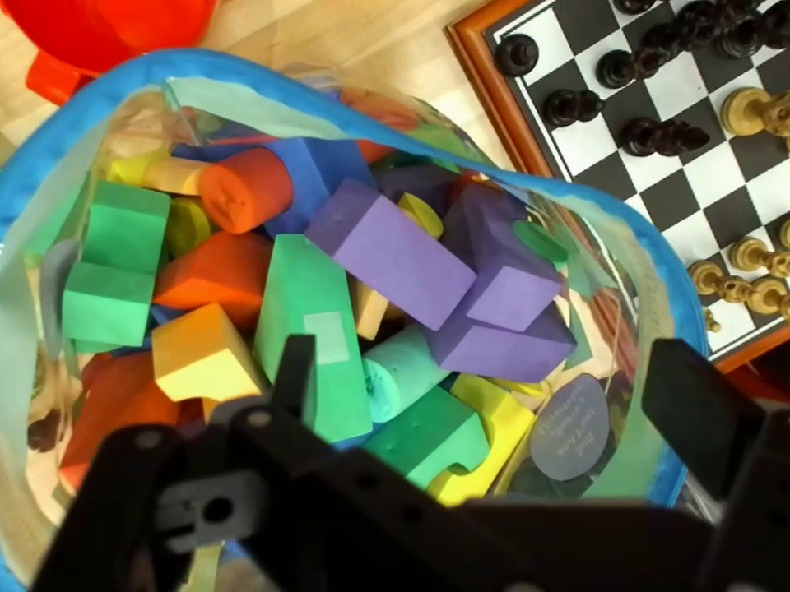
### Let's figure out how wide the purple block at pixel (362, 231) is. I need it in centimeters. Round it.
Looks like 4 centimeters.

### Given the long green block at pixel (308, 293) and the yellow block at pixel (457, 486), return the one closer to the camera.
The long green block.

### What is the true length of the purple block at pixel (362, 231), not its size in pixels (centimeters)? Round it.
around 8 centimeters

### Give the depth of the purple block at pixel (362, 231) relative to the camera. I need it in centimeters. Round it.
That's 27 centimeters.

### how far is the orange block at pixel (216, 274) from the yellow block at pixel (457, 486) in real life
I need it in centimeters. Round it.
Best guess: 18 centimeters.

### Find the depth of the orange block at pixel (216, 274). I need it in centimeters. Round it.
Maybe 30 centimeters.

